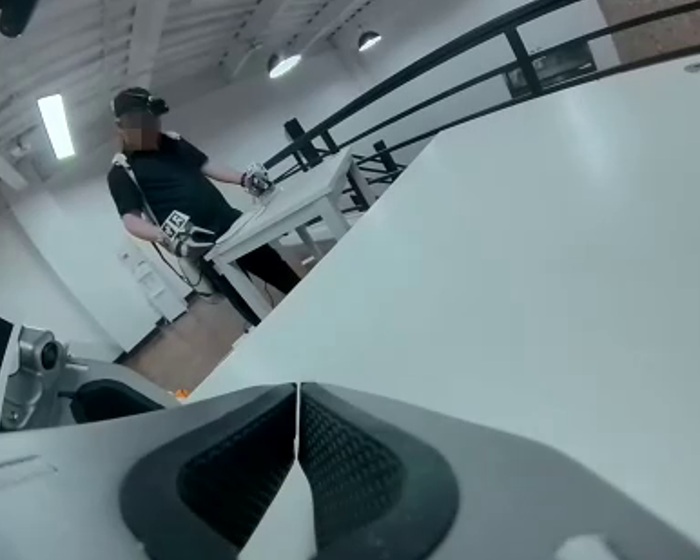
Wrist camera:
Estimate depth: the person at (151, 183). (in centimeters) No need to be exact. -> The person at (151, 183) sits about 91 cm away.
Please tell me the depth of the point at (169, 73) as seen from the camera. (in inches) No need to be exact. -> It's 107 in away.
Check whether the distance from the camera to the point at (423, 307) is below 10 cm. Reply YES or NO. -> NO
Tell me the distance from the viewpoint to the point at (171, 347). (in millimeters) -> Roughly 2607 mm from the viewpoint.
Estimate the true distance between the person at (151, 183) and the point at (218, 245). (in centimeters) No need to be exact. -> About 44 cm, straight-line.
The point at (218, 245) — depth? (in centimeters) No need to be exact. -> About 93 cm from the camera.
